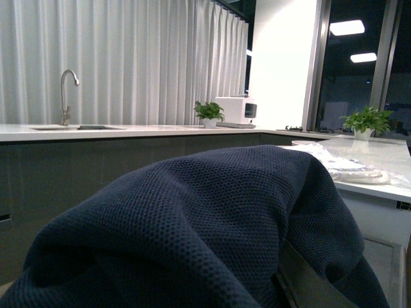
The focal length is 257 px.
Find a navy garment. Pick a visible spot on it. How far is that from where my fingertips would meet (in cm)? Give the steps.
Where the fingertips would meet: pixel (226, 214), depth ≈ 10.0 cm
Navy garment: pixel (205, 224), depth ≈ 6.7 cm
Forward = object depth − fingertip depth = 6.7 − 10.0 = -3.3 cm
Right of the fingertips ≈ -0.8 cm
Down from the fingertips ≈ -0.5 cm
Straight-line distance = √(forward² + right² + down²) = √((-3.3)² + (-0.8)² + (-0.5)²) = 3.4 cm
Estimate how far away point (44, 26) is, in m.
1.854
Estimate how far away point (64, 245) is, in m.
0.071
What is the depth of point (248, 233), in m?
0.069
